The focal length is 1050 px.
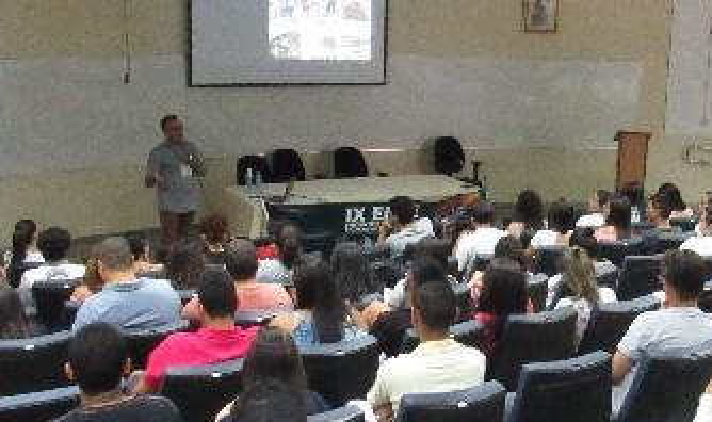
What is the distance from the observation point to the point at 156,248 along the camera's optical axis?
1150 centimetres

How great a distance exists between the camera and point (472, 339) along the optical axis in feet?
14.8

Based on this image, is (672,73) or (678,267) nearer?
(678,267)

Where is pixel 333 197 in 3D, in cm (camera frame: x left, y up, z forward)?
(22, 15, 1097)

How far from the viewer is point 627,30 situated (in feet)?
45.7

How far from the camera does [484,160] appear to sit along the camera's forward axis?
13.5 m

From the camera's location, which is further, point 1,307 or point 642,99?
point 642,99

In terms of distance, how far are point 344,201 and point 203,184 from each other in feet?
6.42

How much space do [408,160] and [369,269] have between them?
746 cm

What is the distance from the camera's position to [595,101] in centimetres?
1403

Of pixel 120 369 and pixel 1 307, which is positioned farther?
pixel 1 307

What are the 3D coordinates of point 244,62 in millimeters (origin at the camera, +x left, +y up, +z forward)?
(1231, 1663, 11973)

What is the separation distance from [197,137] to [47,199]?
170 centimetres

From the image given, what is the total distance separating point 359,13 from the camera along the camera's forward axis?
12.5 m

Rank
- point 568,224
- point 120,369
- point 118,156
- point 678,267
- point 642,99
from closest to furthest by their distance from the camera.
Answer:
point 120,369 → point 678,267 → point 568,224 → point 118,156 → point 642,99

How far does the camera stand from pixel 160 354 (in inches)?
173

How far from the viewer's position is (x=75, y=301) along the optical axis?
19.3ft

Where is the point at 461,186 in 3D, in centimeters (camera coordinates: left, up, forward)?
(-123, 29, 1210)

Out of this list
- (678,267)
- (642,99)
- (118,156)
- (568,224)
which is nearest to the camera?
(678,267)

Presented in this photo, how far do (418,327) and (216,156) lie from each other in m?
8.27

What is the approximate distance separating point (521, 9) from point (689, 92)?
292cm

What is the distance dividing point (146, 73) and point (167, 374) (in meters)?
7.91

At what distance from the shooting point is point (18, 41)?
10674 millimetres
